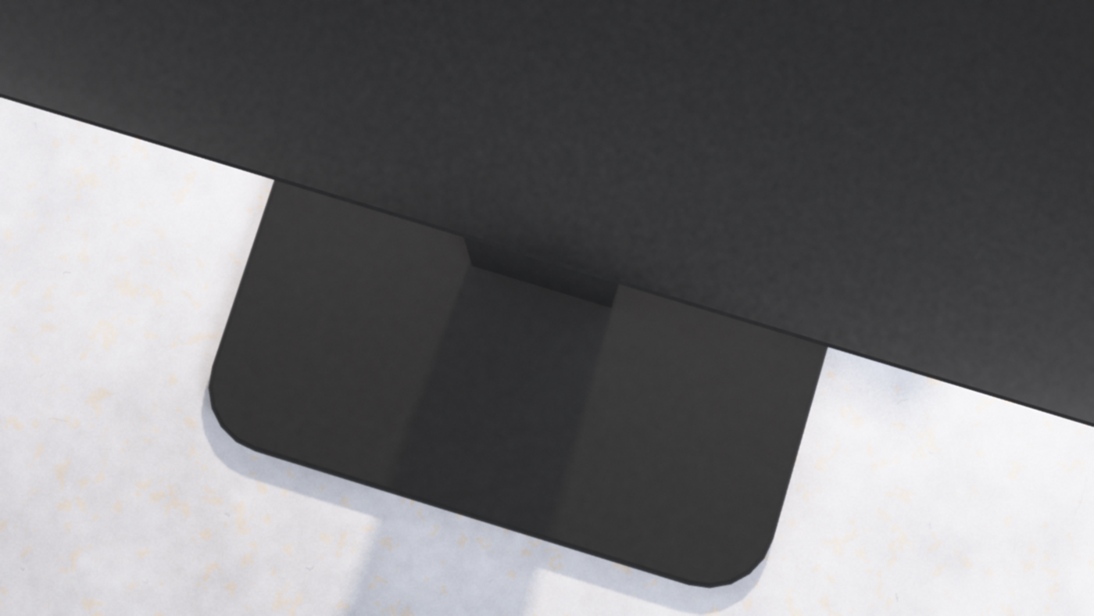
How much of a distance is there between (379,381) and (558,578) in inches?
3.93

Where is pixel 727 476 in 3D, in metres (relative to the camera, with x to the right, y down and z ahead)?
(0.067, 0.063, 0.599)

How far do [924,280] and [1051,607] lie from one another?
301 mm

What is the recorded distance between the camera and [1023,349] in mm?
391

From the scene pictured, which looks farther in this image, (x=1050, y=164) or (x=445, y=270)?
(x=445, y=270)

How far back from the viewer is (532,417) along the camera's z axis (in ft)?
1.976

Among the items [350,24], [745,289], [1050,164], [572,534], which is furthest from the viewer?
[572,534]

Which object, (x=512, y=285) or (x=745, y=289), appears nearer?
(x=745, y=289)

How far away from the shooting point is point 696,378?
1.982ft

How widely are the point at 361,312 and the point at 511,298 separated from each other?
0.057 meters

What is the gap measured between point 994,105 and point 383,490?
1.336 feet

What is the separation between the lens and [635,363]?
0.605m

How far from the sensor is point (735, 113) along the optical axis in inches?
10.51

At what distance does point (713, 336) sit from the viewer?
60.6cm

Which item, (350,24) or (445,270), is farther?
(445,270)

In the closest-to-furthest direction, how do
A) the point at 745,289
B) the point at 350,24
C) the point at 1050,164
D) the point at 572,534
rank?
the point at 1050,164
the point at 350,24
the point at 745,289
the point at 572,534

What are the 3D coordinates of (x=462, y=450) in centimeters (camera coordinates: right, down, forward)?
(-3.2, 5.3, 60.1)

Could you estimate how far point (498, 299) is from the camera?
1.995ft

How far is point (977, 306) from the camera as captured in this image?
1.175ft

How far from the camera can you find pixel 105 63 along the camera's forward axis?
0.387m

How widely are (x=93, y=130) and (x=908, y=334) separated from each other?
13.77 inches

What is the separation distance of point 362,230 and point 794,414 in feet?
0.580

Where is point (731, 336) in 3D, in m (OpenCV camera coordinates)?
(0.070, 0.011, 0.606)
